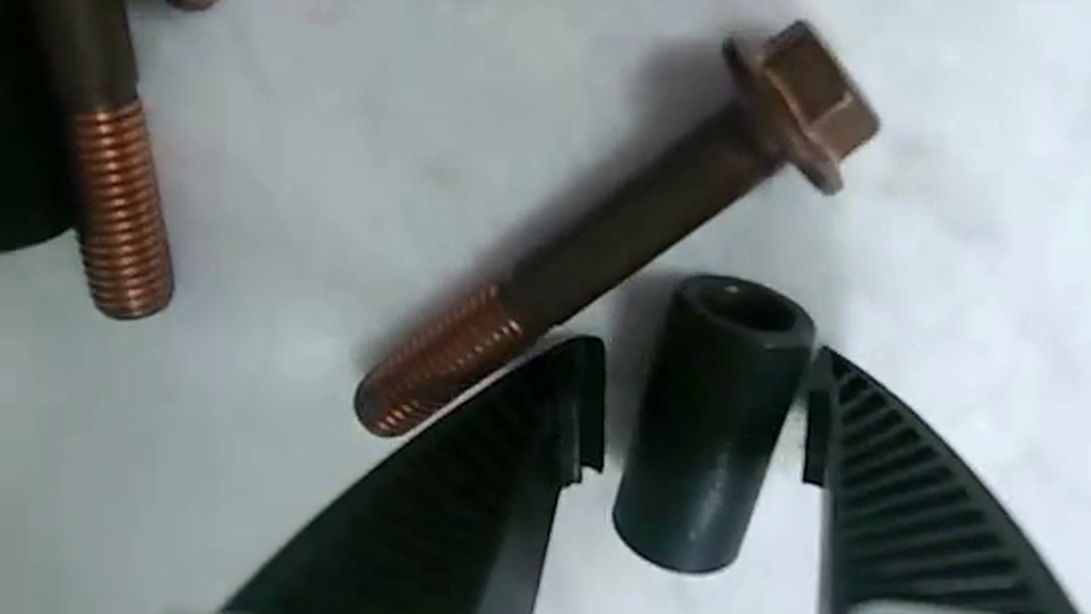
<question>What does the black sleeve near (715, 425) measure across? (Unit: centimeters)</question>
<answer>2</answer>
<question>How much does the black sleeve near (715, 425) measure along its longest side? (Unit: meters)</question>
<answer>0.04</answer>
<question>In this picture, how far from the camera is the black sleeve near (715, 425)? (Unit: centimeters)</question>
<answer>12</answer>
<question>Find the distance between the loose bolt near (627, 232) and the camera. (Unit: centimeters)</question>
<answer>12</answer>
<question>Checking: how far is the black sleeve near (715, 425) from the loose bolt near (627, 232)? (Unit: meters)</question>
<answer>0.03</answer>
